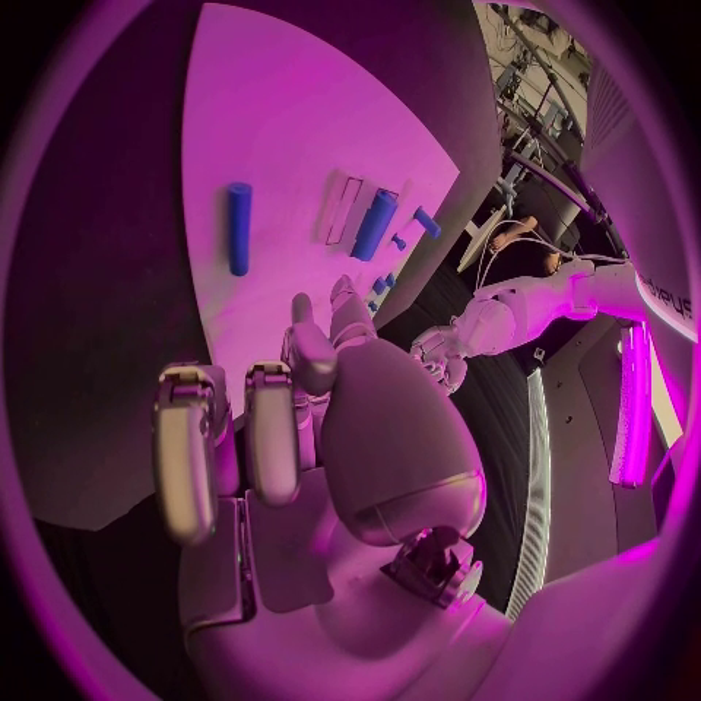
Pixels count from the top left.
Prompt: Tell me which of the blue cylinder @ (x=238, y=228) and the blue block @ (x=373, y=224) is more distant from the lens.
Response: The blue block.

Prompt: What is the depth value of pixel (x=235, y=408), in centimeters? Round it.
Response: Estimated at 28 centimeters.

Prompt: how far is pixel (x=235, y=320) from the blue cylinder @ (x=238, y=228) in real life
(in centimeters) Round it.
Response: roughly 9 centimeters

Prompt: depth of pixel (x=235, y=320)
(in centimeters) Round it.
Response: The camera is 17 centimeters from pixel (x=235, y=320).

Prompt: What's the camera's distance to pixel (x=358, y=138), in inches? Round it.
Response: 5 inches from the camera.

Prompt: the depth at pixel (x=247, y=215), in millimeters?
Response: I'd say 97 millimeters.

